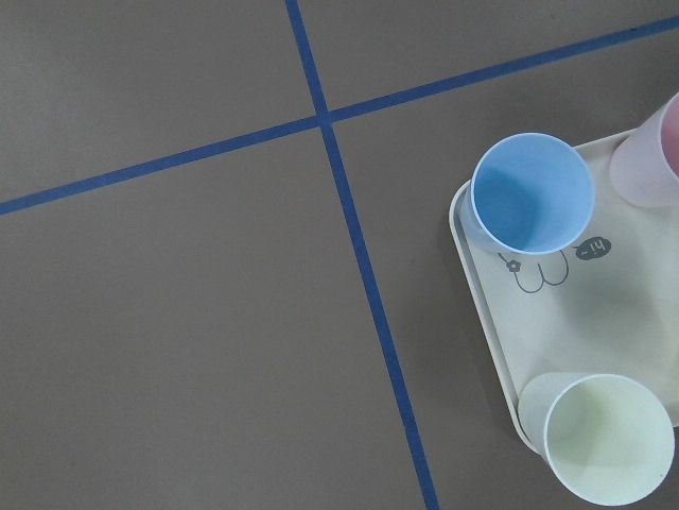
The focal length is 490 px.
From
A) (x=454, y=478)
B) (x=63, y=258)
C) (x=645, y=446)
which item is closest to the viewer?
(x=645, y=446)

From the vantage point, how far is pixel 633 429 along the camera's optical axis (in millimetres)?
316

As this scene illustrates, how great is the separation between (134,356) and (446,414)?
24.8 centimetres

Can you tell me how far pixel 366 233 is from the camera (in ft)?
1.290

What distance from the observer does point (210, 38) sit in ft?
1.350

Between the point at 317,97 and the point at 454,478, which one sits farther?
the point at 317,97

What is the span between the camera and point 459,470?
37.4cm

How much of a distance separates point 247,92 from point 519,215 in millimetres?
239

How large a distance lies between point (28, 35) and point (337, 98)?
27.0 centimetres

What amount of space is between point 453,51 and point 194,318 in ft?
0.987

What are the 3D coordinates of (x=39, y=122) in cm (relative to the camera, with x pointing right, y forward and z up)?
(-25.0, 40.9, 11.3)

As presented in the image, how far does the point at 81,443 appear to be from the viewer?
38.5 cm

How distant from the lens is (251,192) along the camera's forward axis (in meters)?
0.399

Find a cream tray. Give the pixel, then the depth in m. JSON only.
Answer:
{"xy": [594, 330], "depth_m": 0.380}

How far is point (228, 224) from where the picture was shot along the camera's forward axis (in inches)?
15.63

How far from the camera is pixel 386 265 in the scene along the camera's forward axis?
1.281 feet

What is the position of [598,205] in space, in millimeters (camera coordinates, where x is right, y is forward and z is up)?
(205, 390, 41)

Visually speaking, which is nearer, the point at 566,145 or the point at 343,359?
the point at 566,145
